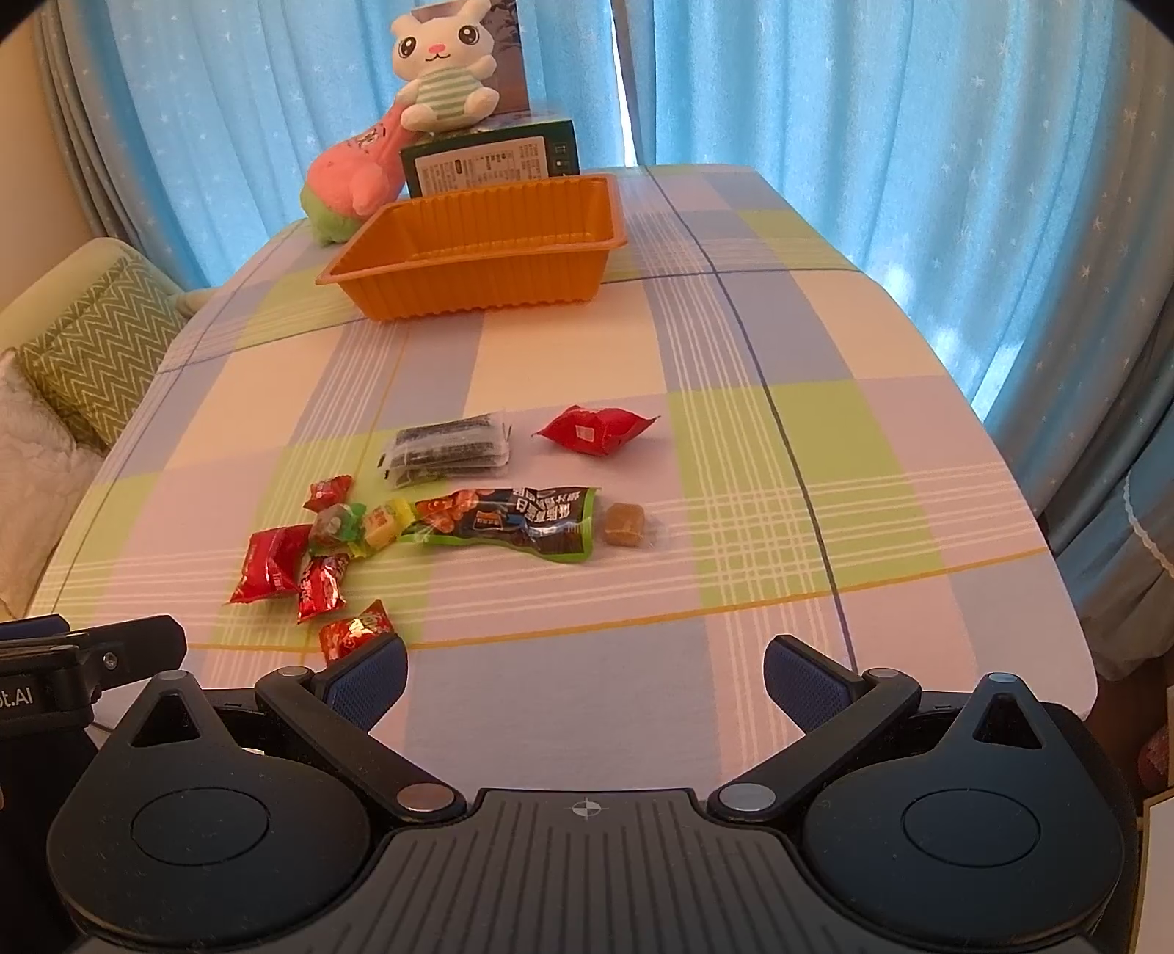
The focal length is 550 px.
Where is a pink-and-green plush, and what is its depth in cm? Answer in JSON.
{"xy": [356, 177], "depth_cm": 56.7}
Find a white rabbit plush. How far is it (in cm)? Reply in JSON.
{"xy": [442, 57], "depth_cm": 45.2}
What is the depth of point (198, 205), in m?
0.973
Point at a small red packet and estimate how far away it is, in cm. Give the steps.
Pixel: (580, 428)
Edges: (544, 428), (639, 434)
Size in the image = sqrt((639 - 544)**2 + (434 - 428)**2) = 95 px
Actual size ~ 5.9 cm
Depth = focal length * actual size / size in the image = 550 * 5.9 / 95 = 34.2 cm
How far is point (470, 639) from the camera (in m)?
0.271
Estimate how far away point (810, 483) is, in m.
0.318
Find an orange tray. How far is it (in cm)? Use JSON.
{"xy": [454, 269], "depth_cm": 41.1}
